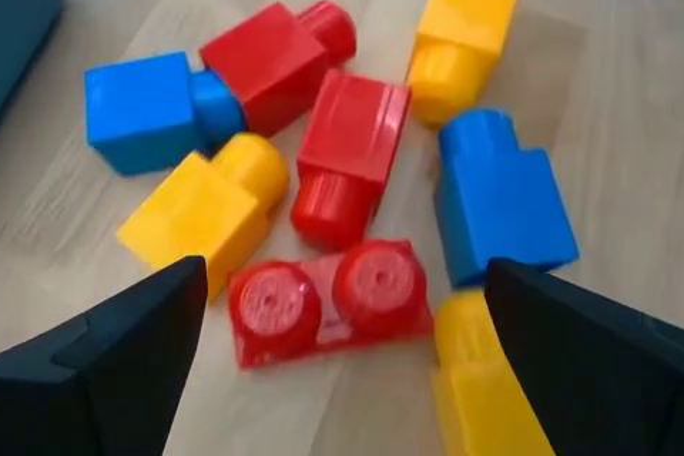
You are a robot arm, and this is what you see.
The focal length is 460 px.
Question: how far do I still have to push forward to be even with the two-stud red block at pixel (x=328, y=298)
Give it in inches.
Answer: Roughly 1.0 in.

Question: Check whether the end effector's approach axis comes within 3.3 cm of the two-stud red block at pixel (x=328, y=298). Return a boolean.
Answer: True

